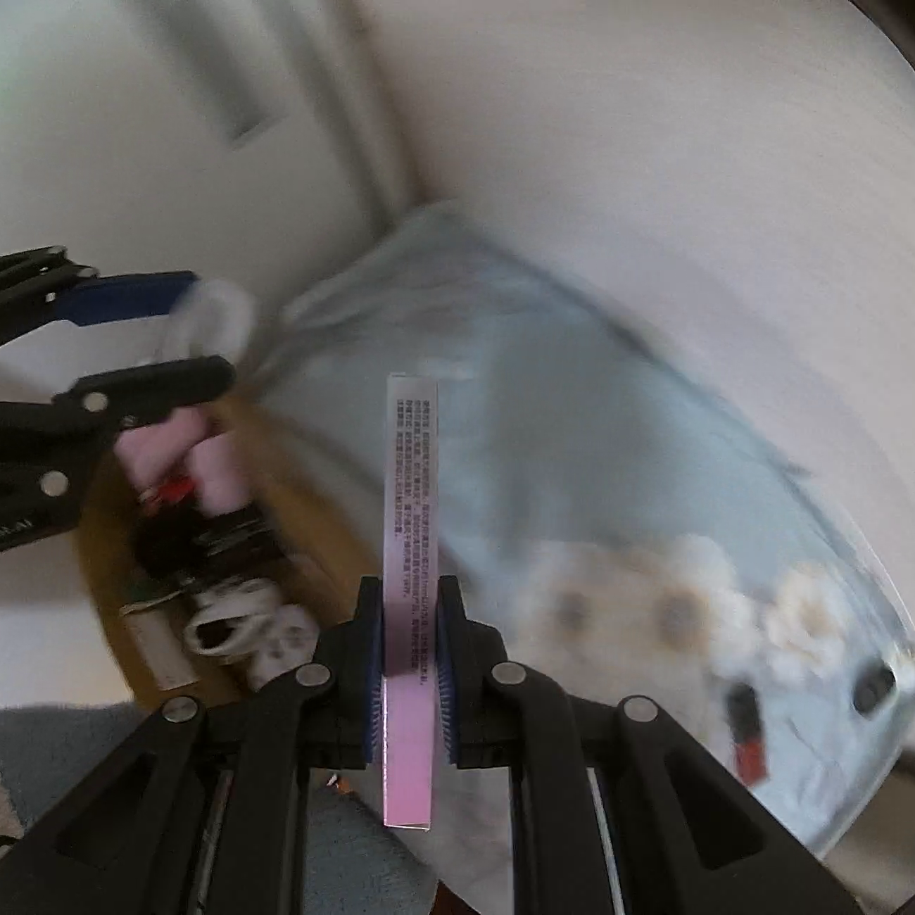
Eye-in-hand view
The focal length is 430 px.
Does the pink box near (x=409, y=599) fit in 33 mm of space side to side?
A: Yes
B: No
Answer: A
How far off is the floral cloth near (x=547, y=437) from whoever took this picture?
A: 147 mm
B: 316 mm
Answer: B
